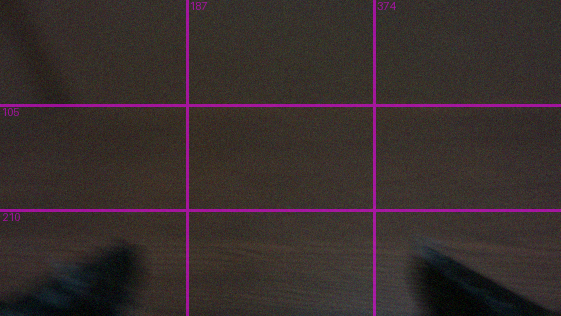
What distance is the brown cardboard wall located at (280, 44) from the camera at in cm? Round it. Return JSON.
{"result_cm": 55}

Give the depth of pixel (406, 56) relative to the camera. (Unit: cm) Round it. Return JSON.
{"result_cm": 55}

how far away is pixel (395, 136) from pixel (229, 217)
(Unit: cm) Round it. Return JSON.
{"result_cm": 30}

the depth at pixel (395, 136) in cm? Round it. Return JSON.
{"result_cm": 46}

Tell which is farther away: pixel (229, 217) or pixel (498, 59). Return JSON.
{"result": "pixel (498, 59)"}

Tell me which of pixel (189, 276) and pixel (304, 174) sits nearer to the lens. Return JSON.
{"result": "pixel (189, 276)"}

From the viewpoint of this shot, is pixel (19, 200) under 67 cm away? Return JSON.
{"result": true}

